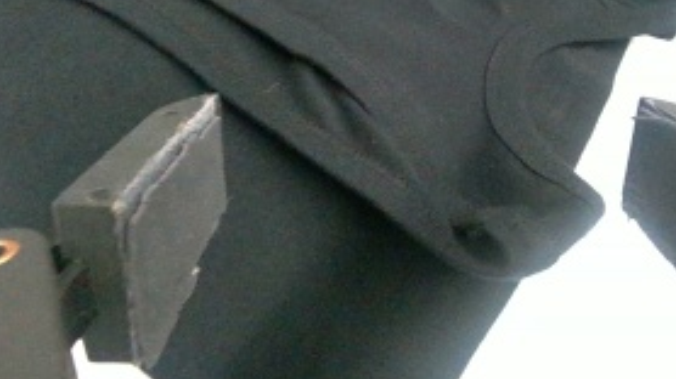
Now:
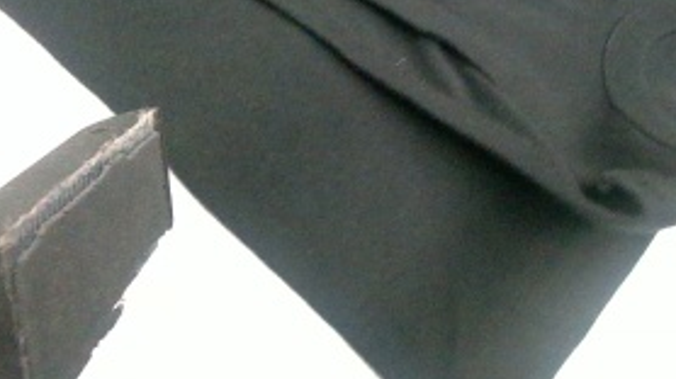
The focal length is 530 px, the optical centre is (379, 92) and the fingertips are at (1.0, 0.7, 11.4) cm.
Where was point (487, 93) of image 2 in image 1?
[362, 125]
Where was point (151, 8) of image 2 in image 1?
out of view
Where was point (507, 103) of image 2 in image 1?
[381, 136]
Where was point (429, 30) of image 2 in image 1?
[303, 53]
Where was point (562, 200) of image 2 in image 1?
[431, 248]
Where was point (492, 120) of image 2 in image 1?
[364, 156]
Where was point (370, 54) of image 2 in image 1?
[238, 81]
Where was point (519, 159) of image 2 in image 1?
[389, 202]
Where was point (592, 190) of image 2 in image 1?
[462, 235]
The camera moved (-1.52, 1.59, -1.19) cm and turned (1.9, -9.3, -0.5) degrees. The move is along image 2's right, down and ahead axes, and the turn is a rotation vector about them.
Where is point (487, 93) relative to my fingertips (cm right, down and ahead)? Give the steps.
In image 1: (362, 125)
Lens distortion: small
Without the rotation = (362, 125) rotated by (-1.9, 9.3, 0.5) degrees = (448, 143)
Disparity in y = 143 − 93 = 50 px
Pixels from centre = 143 − 92 = 51 px
Depth = (focal length × move down − pixels from centre × move ahead) / disparity = (530 × 1.59 − 51 × (-1.19)) / 50 = (842.7 − (-60.69)) / 50 = 903.39 / 50 = 18.1 cm
Right of the camera = (x − centre x) × depth / focal length = (487 − 379) × 18.1 / 530 = 3.7 cm
Down from the camera = (y − centre y) × depth / focal length = (93 − 92) × 18.1 / 530 = 0.0 cm
From the fingertips = (right, down, depth) − fingertips = (3.7, 0.0, 18.1) − (1.0, 0.7, 11.4) = (2.7, -0.7, 6.7) cm
If I closed now, would that point be between the fingertips? no
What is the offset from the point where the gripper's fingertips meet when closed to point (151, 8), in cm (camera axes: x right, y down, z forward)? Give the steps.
In image 1: out of view, so can't triangulate
Depth by eye ≈ 19.4 cm
Right of the camera = (x − centre x) × depth / focal length = (151 − 379) × 19.4 / 530 = -8.3 cm
Down from the camera = (y − centre y) × depth / focal length = (8 − 92) × 19.4 / 530 = -3.1 cm
From the fingertips = (right, down, depth) − fingertips = (-8.3, -3.1, 19.4) − (1.0, 0.7, 11.4) = (-9.3, -3.8, 8.0) cm
If I closed now, would that point be between the fingertips? no
